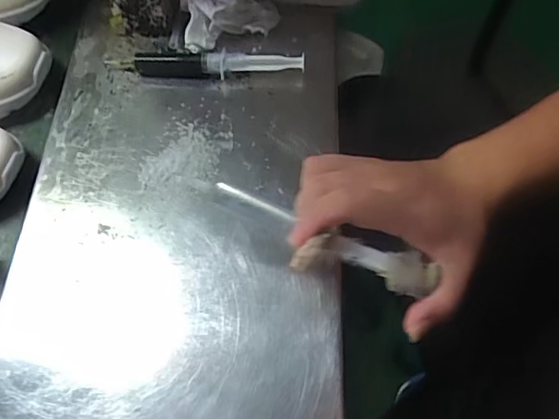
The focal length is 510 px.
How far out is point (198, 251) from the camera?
1.213ft

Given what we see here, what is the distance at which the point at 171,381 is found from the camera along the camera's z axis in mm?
328

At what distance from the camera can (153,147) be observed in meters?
0.408

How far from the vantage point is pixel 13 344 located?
339 millimetres

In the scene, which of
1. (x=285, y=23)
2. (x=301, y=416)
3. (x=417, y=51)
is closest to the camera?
(x=301, y=416)

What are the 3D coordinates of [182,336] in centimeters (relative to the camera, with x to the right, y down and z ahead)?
(-6.4, 8.4, 34.1)

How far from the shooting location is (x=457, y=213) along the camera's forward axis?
31.2 cm

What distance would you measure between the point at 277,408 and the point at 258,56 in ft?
0.901

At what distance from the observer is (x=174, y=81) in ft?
1.430

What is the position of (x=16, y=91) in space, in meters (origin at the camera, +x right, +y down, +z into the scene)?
(-0.221, -0.099, 0.432)

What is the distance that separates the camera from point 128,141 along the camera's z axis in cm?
41.2

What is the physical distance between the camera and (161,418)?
1.042 ft

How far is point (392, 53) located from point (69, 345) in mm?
980

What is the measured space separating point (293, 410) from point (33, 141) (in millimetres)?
313

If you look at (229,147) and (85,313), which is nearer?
(85,313)

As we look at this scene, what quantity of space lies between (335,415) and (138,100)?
0.287 m

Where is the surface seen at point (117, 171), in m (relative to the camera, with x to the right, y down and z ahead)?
(-0.125, -0.029, 0.398)

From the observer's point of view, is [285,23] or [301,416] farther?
[285,23]

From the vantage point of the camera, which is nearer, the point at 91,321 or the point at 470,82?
the point at 91,321

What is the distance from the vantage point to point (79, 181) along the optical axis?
39.3cm

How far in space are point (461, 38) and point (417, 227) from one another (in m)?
1.033

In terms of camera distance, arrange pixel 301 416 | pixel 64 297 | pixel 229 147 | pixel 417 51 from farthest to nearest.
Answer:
1. pixel 417 51
2. pixel 229 147
3. pixel 64 297
4. pixel 301 416

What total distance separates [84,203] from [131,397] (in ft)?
0.477
